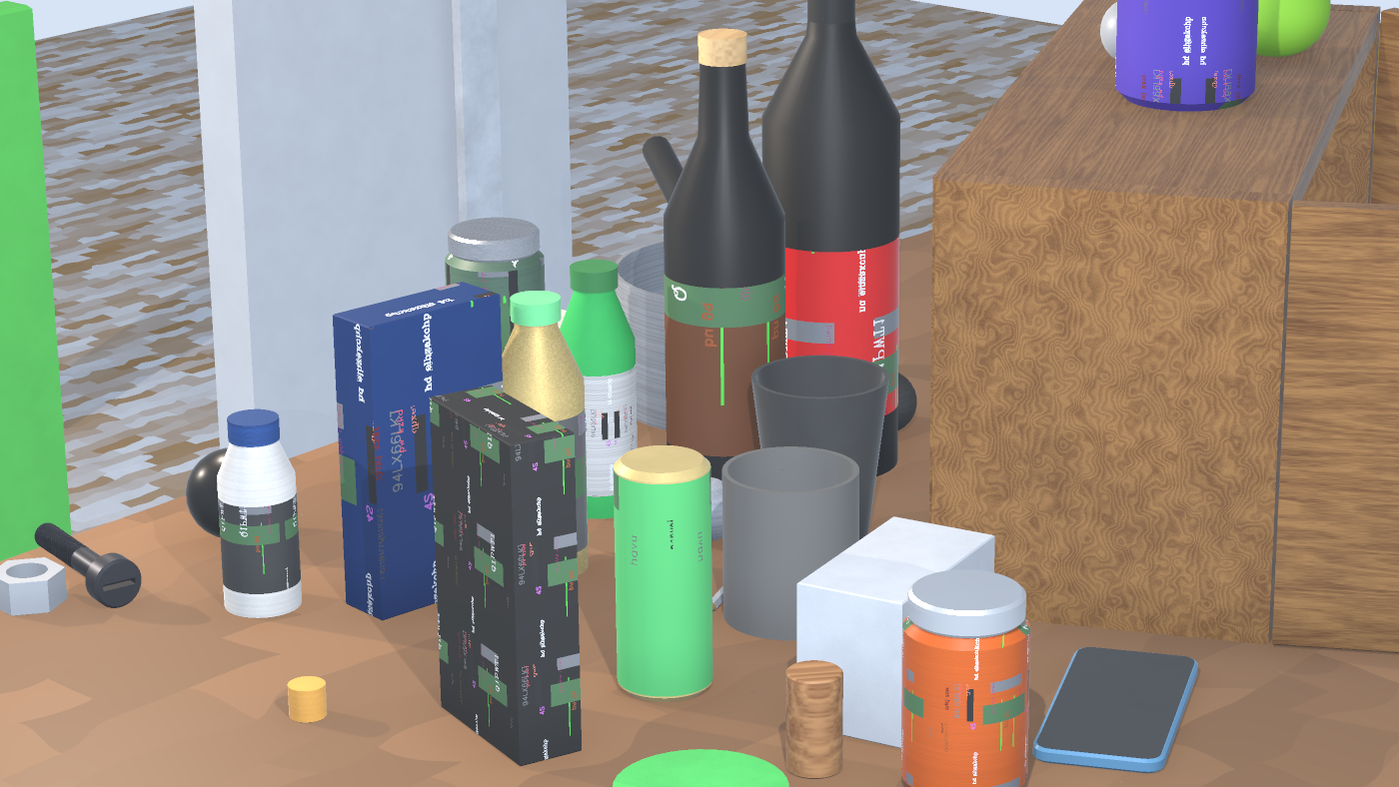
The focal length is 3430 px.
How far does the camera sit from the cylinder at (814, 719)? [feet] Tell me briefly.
Somewhere near 5.8 feet.
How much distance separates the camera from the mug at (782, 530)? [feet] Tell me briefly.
6.4 feet from the camera.
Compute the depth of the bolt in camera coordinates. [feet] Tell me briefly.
6.6 feet.
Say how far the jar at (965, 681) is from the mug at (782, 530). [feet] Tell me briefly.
Somewhere around 0.8 feet.
